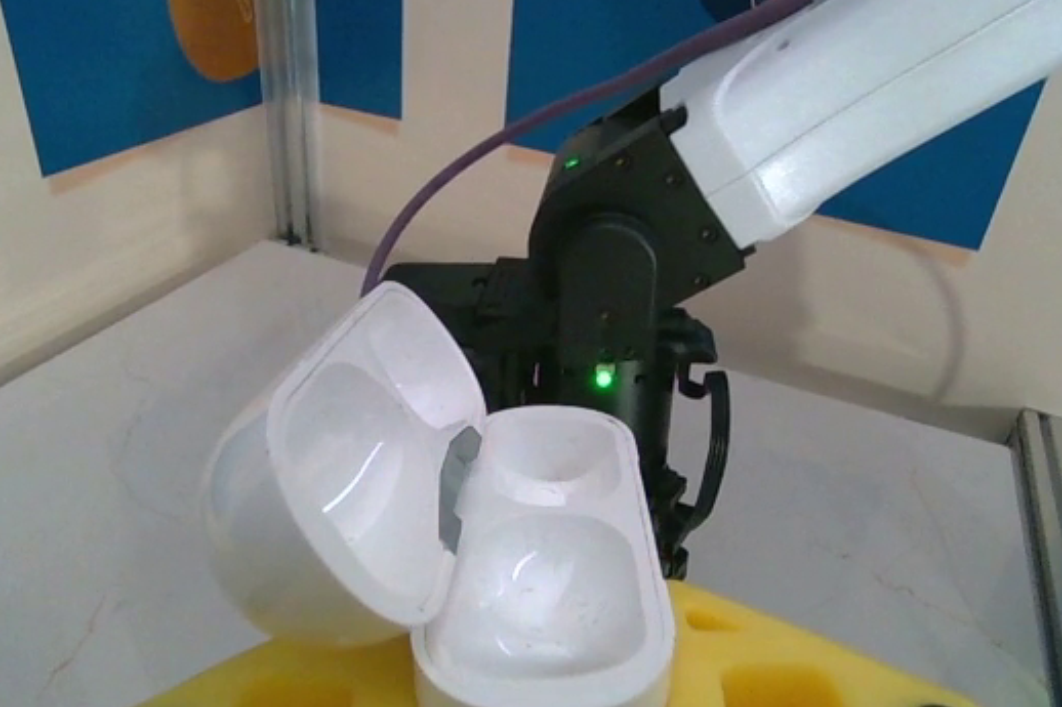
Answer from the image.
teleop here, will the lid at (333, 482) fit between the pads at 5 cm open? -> yep
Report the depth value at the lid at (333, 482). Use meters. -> 0.070 m
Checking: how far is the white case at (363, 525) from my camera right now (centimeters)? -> 7.0 cm
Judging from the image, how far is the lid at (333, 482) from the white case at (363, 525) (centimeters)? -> 0.5 cm
